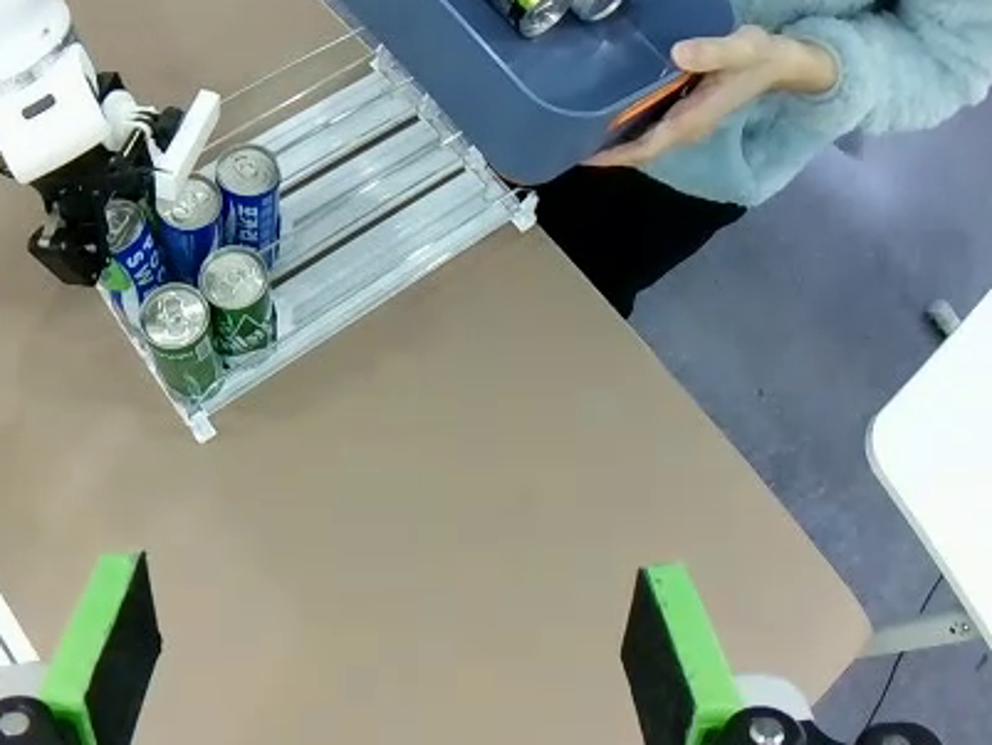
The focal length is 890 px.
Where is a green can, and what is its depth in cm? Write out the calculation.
Position in the image: (176, 335)
Opposite edges: (151, 349), (208, 336)
Apparent size = sqrt((208 - 151)^2 + (349 - 336)^2) = 58 px
Physical size ≈ 4.3 cm
Distance from the camera = focal length * physical size / apparent size = 890 * 4.3 / 58 = 66.0 cm
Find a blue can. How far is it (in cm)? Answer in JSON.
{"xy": [248, 172], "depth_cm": 68.8}
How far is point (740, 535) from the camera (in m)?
0.74
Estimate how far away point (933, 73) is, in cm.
60.8
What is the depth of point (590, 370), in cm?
78.9
